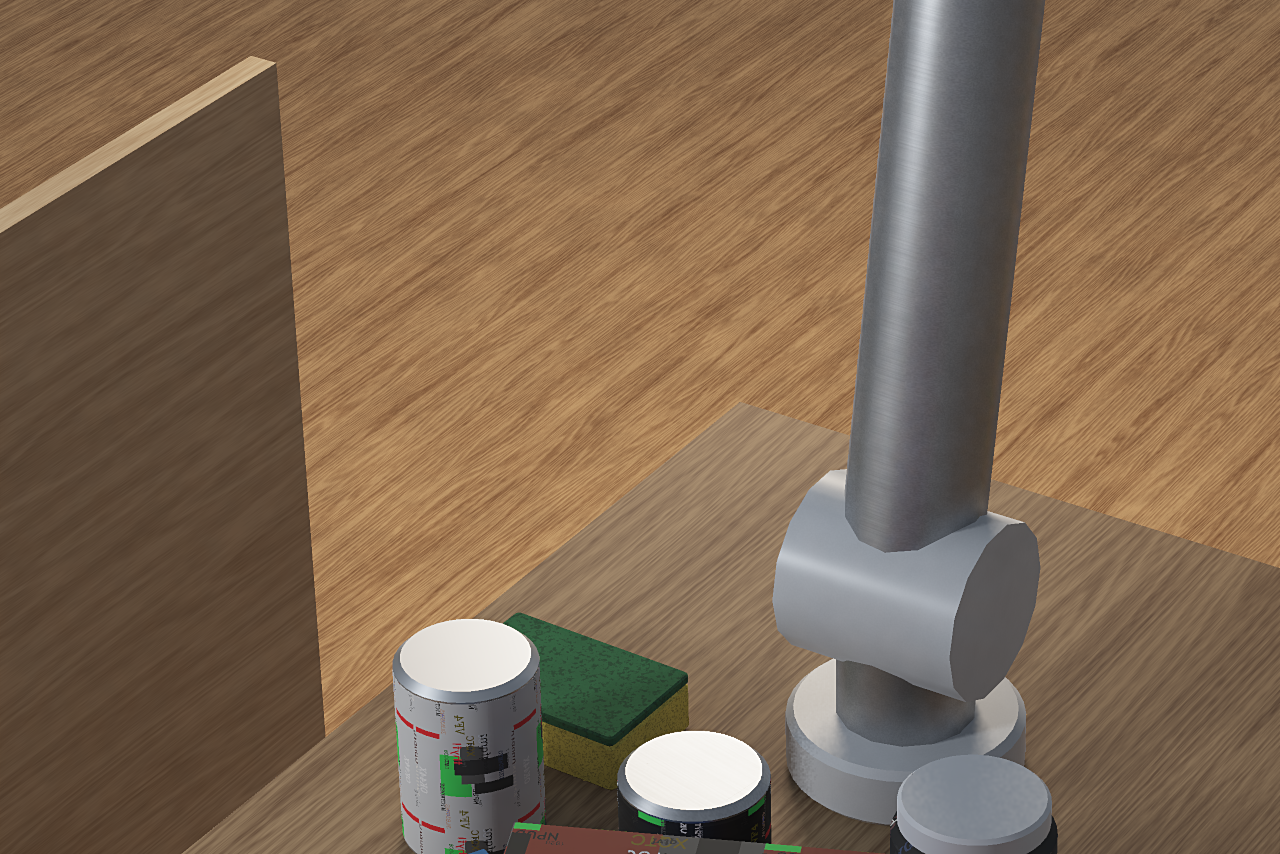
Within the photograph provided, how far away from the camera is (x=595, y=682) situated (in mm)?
2282

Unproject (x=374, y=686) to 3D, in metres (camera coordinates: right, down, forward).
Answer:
(-0.231, 0.226, 3.772)

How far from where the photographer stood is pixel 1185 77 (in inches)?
187.72

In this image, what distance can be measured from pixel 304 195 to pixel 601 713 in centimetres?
237.4

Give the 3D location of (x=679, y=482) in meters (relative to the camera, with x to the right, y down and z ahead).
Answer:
(0.023, 0.032, 2.522)

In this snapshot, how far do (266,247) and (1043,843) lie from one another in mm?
883

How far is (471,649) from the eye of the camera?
2.176 metres

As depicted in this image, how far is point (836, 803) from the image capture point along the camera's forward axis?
222.7 centimetres

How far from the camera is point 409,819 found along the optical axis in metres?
2.200

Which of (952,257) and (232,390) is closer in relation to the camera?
(952,257)

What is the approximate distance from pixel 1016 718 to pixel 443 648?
11.98 inches

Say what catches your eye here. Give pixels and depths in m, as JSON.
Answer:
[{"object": "can", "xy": [468, 736], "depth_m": 2.152}]

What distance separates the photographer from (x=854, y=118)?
15.421 ft

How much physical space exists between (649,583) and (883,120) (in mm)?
406

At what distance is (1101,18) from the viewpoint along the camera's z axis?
16.087ft

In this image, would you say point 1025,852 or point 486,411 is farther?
point 486,411

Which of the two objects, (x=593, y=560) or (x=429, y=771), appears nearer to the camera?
(x=429, y=771)

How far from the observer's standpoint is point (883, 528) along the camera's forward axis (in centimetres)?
217.1
